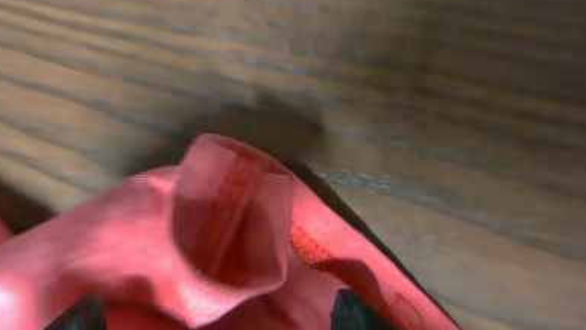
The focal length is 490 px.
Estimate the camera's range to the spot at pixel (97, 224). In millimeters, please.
approx. 124 mm

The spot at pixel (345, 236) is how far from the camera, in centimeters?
approx. 15.6 cm

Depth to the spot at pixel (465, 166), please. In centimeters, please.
approx. 15.3 cm

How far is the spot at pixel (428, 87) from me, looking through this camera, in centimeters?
approx. 15.3 cm

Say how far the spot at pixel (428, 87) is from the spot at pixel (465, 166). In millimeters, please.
approx. 25 mm

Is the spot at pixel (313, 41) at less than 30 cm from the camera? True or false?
true

